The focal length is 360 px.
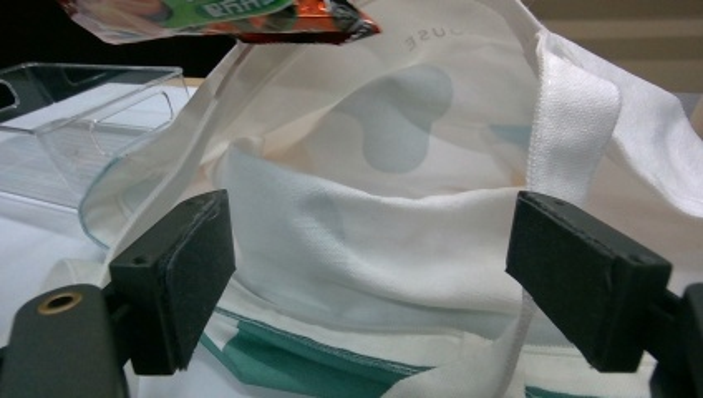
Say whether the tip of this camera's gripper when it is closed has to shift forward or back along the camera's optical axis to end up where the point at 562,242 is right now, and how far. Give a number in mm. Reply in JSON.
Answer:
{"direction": "back", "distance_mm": 35}

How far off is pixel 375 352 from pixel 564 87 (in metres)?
0.124

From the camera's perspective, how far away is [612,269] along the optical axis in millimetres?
65

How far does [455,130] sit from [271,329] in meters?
0.177

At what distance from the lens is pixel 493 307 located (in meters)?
0.147

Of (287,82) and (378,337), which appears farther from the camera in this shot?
(287,82)

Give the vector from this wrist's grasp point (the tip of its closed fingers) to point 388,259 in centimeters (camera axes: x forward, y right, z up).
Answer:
(4.7, 0.8, -2.0)

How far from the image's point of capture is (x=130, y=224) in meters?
0.171

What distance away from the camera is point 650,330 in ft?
0.212

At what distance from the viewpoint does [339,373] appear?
6.43 inches

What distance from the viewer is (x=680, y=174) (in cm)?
15.9

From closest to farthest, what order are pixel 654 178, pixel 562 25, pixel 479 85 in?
pixel 654 178
pixel 479 85
pixel 562 25

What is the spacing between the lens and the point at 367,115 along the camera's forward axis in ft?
0.811

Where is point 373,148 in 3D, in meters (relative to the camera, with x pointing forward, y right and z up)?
(0.259, 0.017, 0.036)

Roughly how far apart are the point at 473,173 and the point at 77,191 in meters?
0.322

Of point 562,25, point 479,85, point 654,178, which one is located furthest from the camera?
point 562,25

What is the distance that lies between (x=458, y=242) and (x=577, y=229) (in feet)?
0.277

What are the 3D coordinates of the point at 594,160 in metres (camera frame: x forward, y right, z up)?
(0.110, 0.075, 0.012)

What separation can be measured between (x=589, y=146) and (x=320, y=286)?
123 millimetres

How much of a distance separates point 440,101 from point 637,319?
19.6 centimetres

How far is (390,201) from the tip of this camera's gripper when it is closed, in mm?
42

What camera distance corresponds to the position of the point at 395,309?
0.163 m

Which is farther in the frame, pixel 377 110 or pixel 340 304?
pixel 377 110

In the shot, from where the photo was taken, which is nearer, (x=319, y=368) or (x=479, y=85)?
(x=319, y=368)

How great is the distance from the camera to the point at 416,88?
0.780ft

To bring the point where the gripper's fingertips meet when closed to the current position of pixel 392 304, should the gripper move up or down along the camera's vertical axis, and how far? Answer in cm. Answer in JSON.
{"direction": "down", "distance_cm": 4.1}

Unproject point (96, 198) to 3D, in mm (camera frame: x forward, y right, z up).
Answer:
(220, -156, 0)
